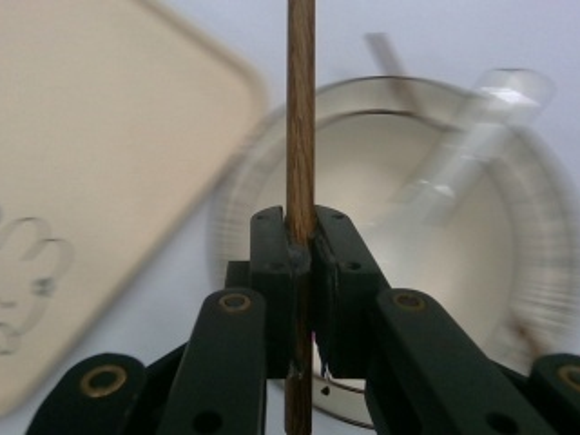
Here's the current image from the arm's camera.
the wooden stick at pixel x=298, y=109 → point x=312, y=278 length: 41 millimeters
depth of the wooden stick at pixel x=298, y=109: 96 millimeters
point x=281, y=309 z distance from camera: 78 millimeters
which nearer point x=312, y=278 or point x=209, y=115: Point x=312, y=278
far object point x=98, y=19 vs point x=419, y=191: Point x=98, y=19
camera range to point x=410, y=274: 225 millimeters
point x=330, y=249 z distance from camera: 86 millimeters
